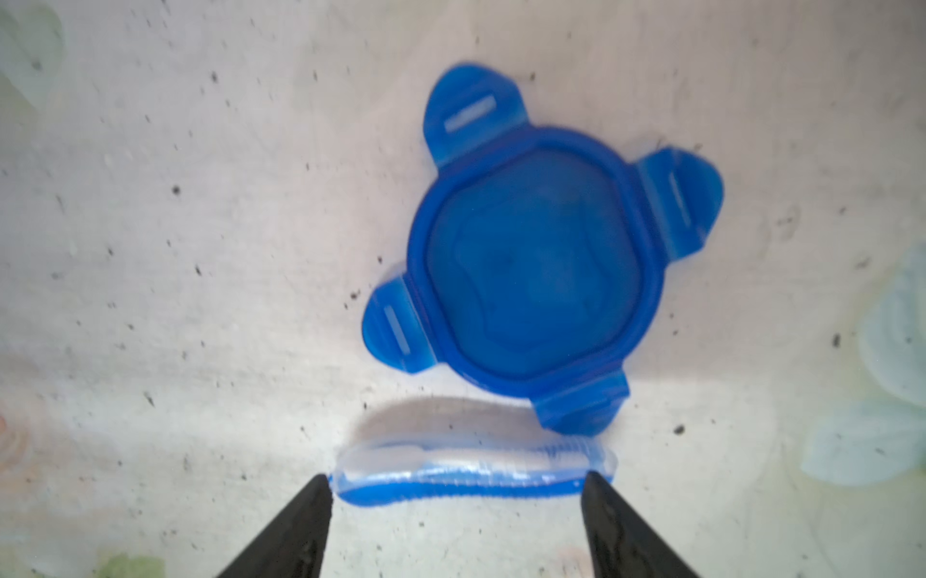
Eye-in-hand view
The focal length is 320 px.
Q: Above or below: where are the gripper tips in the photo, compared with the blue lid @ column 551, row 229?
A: Below.
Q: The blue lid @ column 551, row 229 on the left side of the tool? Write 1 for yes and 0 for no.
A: 0
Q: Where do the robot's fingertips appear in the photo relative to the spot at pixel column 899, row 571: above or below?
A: Above.
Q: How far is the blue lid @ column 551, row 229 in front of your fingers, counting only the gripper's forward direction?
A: About 5.2 cm.
